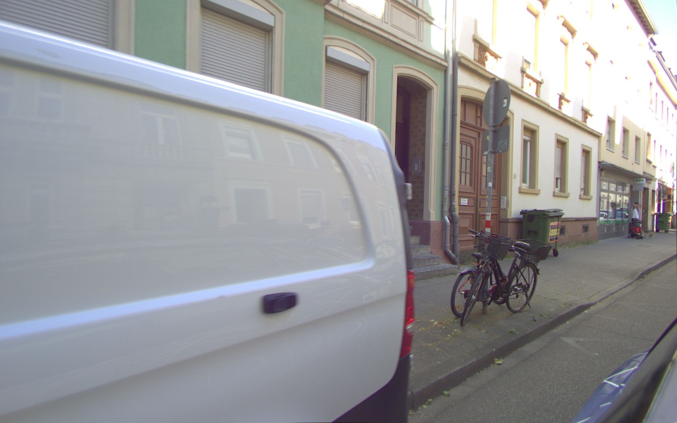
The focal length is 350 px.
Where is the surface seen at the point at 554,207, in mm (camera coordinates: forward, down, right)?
(10046, 4, 6323)

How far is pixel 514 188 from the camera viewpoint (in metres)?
10.1

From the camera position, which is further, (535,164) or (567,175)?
(567,175)

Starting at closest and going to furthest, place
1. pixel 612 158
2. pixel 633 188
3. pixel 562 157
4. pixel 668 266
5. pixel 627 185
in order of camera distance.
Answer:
pixel 668 266 < pixel 562 157 < pixel 612 158 < pixel 627 185 < pixel 633 188

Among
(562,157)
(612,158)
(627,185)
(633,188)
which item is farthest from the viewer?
(633,188)

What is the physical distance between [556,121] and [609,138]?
7864 millimetres

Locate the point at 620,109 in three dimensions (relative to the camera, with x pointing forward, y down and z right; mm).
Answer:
(17059, -4598, 13935)

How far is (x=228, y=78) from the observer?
3.65 feet

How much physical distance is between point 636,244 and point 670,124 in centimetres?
2022

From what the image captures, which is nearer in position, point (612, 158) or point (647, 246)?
point (647, 246)

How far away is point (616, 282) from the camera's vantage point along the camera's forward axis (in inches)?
289

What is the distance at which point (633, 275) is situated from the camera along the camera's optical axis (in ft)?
26.2

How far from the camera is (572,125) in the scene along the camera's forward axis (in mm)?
13160

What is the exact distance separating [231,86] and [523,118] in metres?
11.1

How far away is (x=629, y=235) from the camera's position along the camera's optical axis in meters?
18.3

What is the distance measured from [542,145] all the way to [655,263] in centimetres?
434

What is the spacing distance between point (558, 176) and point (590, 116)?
4.25 meters

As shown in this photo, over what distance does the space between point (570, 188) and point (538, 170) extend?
118 inches

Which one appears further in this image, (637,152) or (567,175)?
(637,152)

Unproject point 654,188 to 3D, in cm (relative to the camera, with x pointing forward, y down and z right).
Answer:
(2333, -122, 2137)

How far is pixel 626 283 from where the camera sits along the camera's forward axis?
23.7 feet

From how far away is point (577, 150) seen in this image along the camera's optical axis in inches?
533

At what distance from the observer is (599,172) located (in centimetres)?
1539
